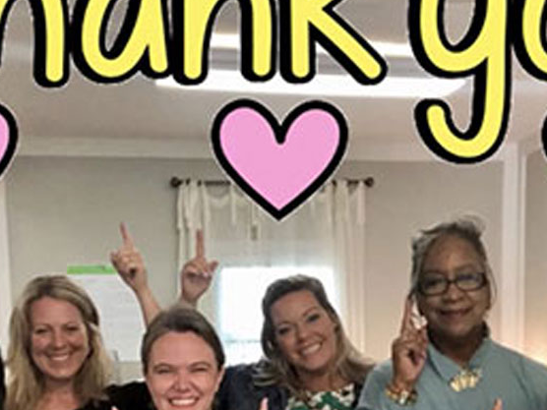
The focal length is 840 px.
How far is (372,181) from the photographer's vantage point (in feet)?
12.5

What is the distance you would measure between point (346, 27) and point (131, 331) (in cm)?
272

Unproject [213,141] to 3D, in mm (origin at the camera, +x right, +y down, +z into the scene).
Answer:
(-81, -87, 1145)

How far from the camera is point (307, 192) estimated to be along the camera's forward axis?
1.16 m

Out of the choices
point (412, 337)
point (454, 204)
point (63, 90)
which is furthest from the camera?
point (454, 204)

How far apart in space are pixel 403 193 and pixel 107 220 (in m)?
1.33

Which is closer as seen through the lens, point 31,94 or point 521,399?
point 521,399

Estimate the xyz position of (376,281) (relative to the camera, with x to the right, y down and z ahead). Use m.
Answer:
(0.47, 0.35, 3.86)

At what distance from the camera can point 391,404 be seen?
132 centimetres

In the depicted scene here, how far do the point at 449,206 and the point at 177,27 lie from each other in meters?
2.90

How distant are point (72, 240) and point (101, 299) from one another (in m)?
0.29

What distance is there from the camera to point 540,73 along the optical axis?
1.07m

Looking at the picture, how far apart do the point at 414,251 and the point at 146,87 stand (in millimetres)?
1158

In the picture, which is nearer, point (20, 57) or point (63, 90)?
point (20, 57)

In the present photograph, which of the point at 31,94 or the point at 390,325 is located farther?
the point at 390,325

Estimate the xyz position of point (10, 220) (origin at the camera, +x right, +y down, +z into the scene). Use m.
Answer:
(-1.12, 0.07, 3.62)

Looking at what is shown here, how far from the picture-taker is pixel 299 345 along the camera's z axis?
1.45m

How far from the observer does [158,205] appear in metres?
3.75

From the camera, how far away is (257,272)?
12.3 ft

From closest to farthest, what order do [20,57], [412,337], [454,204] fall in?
1. [412,337]
2. [20,57]
3. [454,204]

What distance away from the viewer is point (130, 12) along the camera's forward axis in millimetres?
1050

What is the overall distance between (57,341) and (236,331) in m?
2.25

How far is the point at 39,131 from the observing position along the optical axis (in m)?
3.21
